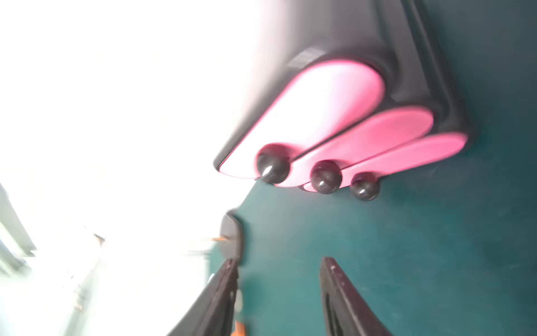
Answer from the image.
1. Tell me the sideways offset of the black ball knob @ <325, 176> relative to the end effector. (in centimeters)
right by 4.4 centimeters
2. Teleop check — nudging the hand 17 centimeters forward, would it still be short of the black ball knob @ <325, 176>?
no
